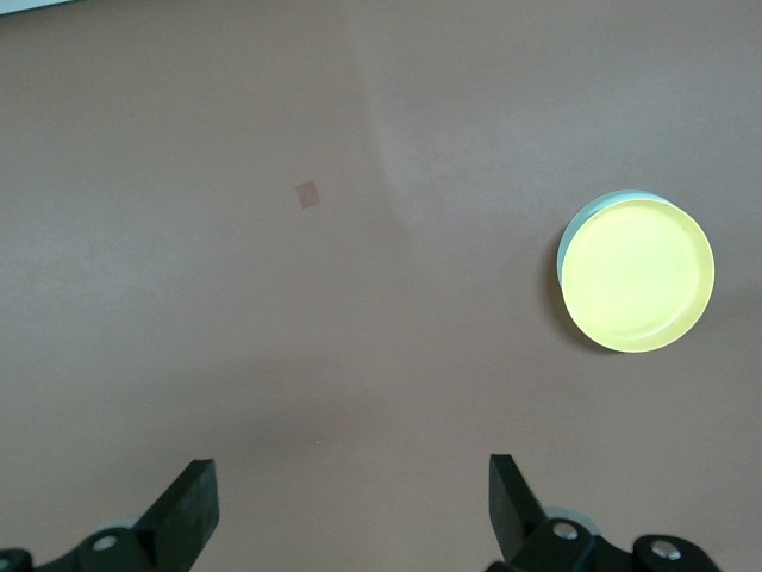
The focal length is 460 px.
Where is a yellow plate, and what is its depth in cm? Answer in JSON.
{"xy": [638, 262], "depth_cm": 57.7}
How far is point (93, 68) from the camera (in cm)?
55.8
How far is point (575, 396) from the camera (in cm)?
59.6
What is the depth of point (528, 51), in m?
0.56
